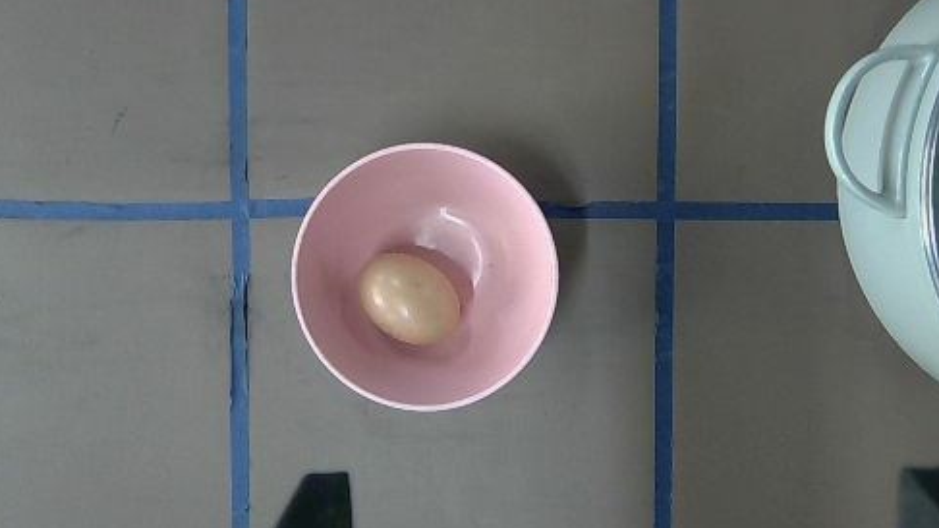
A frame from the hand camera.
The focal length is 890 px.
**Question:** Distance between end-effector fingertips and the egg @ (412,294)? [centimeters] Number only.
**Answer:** 31.9

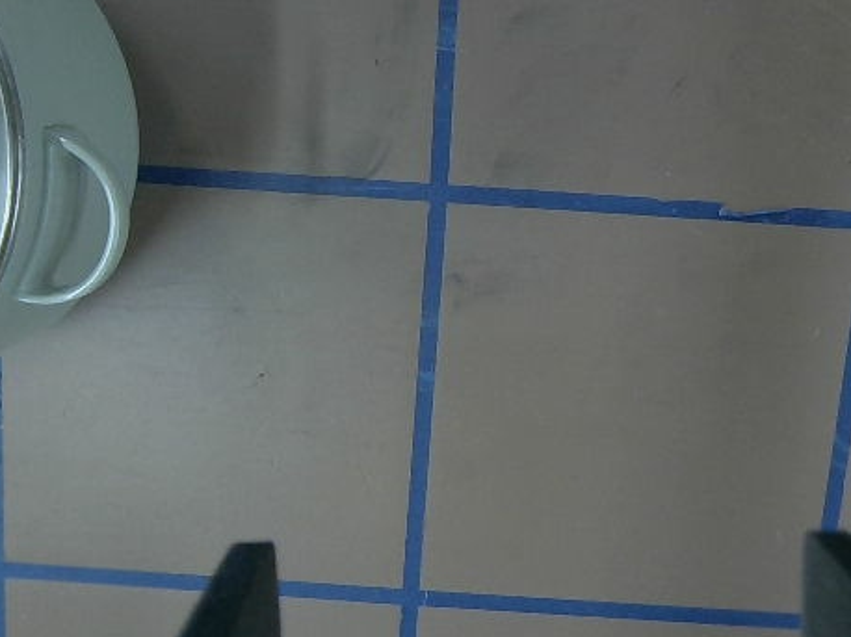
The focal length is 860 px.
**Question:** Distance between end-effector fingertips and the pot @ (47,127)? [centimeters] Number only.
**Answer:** 30.1

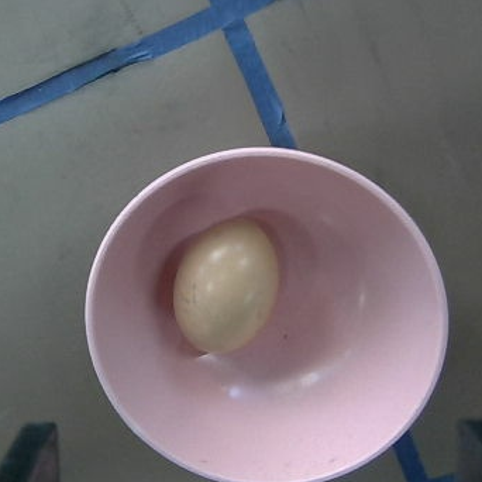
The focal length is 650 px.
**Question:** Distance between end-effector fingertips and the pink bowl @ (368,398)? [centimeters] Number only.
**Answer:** 11.8

